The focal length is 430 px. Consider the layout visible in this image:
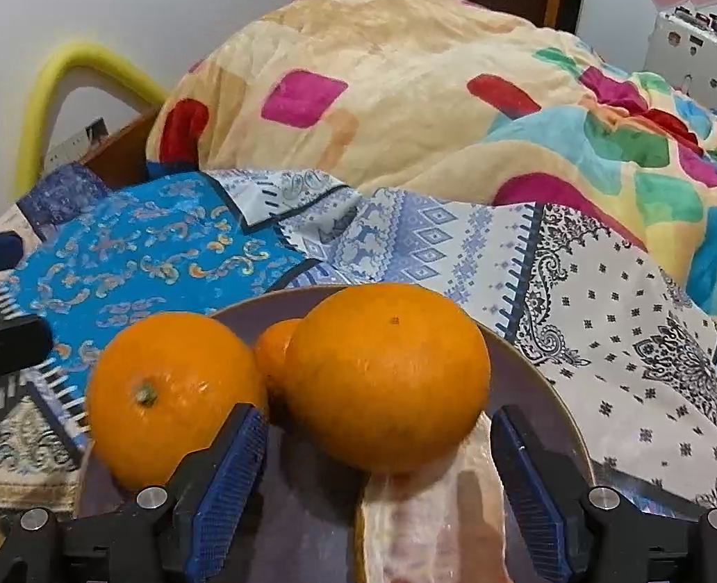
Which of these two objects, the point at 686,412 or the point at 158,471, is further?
the point at 686,412

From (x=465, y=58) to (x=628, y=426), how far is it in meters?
0.516

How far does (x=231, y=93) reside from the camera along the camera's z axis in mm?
535

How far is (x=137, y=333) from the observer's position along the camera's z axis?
0.425ft

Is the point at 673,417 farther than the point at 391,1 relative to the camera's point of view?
No

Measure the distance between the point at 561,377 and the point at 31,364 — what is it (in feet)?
0.711

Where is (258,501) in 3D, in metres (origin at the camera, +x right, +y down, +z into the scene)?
(-0.038, 0.078, 0.145)

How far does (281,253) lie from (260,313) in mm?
60

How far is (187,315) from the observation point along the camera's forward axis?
0.140 m

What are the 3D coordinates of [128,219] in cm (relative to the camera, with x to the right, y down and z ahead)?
(-16.1, -5.2, 26.9)

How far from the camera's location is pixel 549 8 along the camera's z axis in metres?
1.375

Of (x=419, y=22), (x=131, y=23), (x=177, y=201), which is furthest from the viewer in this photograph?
(x=131, y=23)

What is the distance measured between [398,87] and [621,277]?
1.014 ft

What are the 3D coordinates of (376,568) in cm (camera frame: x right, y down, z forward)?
(0.5, 8.1, 10.7)

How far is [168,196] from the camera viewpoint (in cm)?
34.5

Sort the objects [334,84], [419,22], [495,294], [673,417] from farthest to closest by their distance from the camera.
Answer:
[419,22], [334,84], [495,294], [673,417]

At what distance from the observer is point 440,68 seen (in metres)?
0.470

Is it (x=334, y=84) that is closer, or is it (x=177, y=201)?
(x=177, y=201)

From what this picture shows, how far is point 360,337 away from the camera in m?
0.117

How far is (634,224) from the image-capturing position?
1.053 feet

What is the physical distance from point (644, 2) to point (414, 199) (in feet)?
5.657

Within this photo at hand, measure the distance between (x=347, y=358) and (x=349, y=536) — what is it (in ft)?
0.237

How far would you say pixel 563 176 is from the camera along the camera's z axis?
30.5cm
